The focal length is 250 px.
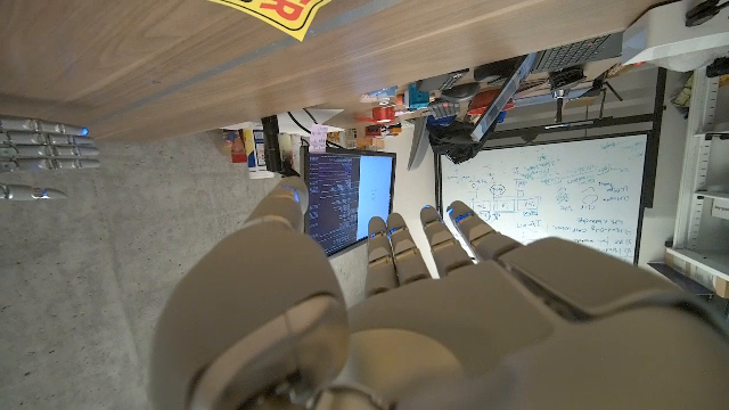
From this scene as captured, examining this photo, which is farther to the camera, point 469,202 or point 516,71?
point 469,202

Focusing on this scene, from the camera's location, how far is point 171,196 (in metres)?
1.015

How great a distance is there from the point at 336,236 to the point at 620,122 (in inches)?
70.41

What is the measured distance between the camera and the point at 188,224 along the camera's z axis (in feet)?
3.500

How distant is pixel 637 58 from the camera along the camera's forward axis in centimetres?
35.8

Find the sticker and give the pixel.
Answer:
[275,13]

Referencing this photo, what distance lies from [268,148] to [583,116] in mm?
1841

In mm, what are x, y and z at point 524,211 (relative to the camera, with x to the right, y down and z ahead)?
(1104, -41, 1754)

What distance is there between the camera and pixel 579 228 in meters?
1.634

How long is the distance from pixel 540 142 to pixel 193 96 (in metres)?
1.888

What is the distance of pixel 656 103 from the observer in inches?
55.23

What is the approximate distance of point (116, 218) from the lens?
87.2cm

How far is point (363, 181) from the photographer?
41.90 inches

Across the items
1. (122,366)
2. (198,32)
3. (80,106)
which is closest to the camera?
(198,32)

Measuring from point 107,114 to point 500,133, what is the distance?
1.913 m

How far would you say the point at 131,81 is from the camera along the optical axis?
396 millimetres

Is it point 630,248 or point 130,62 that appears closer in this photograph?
point 130,62

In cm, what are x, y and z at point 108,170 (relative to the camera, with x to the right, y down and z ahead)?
(-86.8, -14.7, 85.3)
